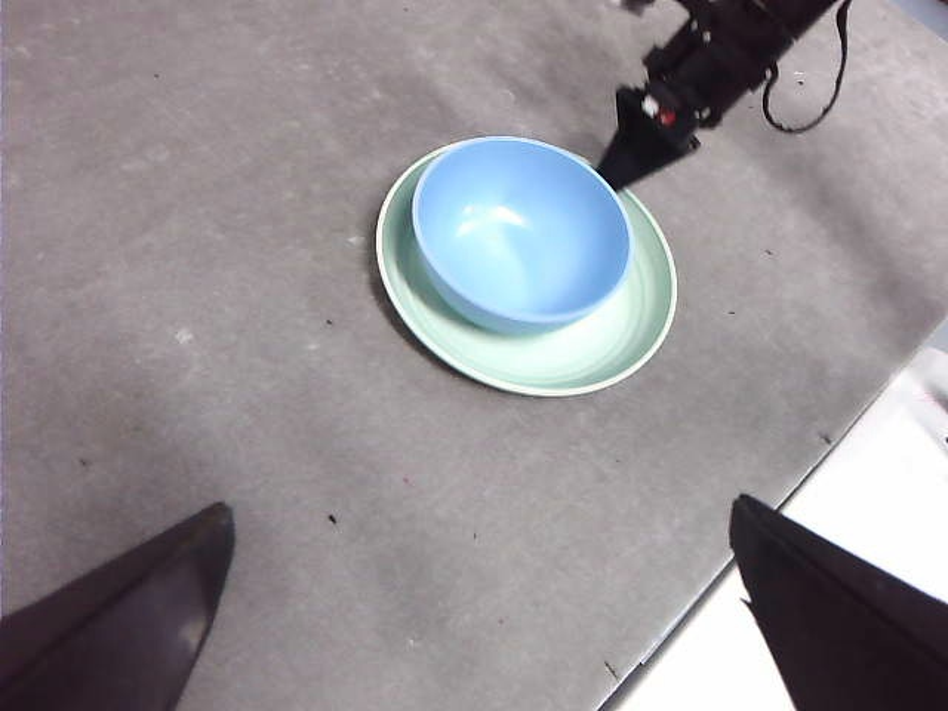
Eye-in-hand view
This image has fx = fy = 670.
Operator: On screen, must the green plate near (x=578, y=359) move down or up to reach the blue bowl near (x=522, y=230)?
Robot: Up
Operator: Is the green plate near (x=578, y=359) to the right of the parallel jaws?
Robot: Yes
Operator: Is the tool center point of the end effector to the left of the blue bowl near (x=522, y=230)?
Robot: Yes
